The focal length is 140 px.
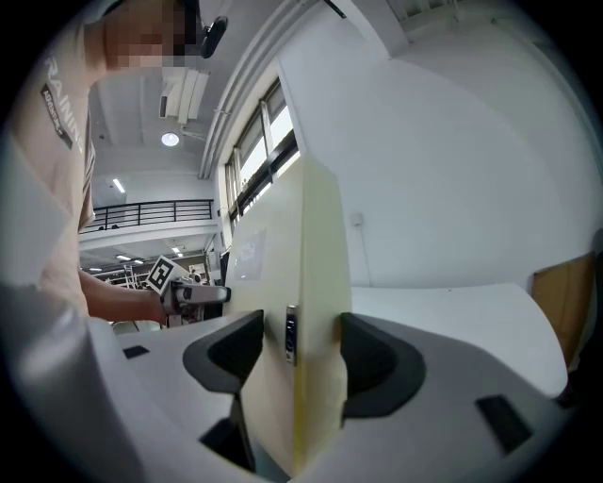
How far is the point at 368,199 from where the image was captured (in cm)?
91.3

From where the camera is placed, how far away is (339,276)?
0.390ft

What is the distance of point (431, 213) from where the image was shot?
63.9cm

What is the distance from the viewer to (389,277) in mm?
859

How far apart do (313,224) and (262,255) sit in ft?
0.212

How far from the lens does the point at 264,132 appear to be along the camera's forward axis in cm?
225.0

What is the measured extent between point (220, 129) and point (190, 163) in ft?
7.611

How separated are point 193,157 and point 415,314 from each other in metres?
7.121

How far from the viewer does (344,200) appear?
1.057 meters

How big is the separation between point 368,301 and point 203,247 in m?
7.551

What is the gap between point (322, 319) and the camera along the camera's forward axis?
10.3cm

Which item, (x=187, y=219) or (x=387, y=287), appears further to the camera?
(x=187, y=219)

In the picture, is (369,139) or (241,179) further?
(241,179)

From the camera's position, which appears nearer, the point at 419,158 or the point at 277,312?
the point at 277,312

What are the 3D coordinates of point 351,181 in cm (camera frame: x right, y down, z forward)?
(36.8, -45.0, 98.7)

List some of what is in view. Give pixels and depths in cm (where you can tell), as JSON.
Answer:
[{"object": "table", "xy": [453, 321]}, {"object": "flat box", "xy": [306, 321], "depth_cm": 9.7}]

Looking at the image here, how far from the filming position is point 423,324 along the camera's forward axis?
39.4cm

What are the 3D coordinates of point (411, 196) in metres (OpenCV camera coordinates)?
(0.649, -0.270, 0.709)
